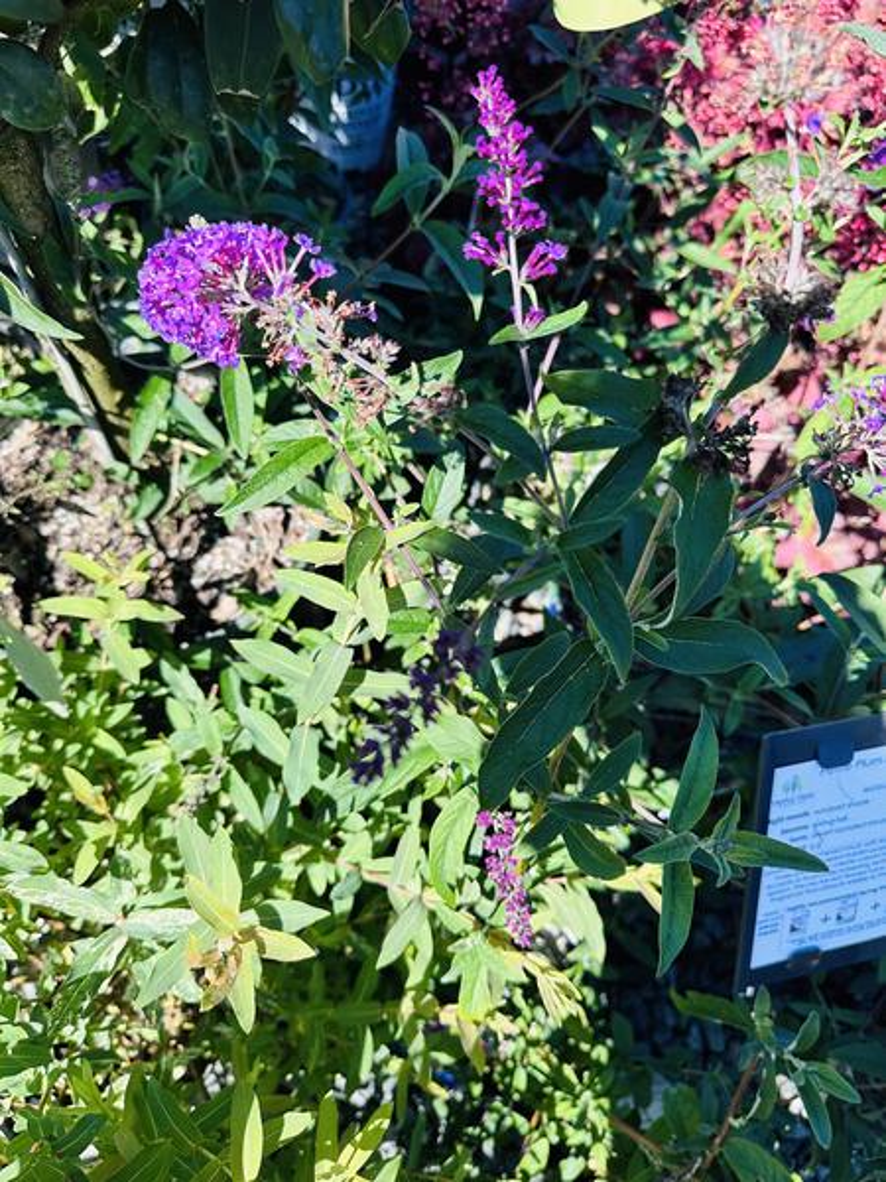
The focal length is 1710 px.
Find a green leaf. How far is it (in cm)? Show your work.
Location: (542, 722)
Opposite edges: (481, 800), (595, 653)
Size in pixels = √((595 − 481)² + (800 − 653)²) = 186 px
Actual size ≈ 7.8 cm
Distance from the camera = focal length × actual size ÷ size in pixels = 1710 × 7.8 ÷ 186 = 71.7 cm
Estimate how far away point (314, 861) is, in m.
0.90
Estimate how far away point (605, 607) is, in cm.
70.5
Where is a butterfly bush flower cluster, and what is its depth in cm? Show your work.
Location: (510, 194)
Opposite edges: (491, 65), (530, 328)
Size in pixels = √((530 − 491)² + (328 − 65)²) = 266 px
Actual size ≈ 11.6 cm
Distance from the camera = focal length × actual size ÷ size in pixels = 1710 × 11.6 ÷ 266 = 74.6 cm
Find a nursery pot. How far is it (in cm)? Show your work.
Location: (351, 119)
Opposite edges: (323, 156), (390, 67)
Size in pixels = √((390 − 323)² + (156 − 67)²) = 111 px
Actual size ≈ 8.2 cm
Distance from the camera = focal length × actual size ÷ size in pixels = 1710 × 8.2 ÷ 111 = 126.3 cm
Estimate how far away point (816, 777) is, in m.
0.85
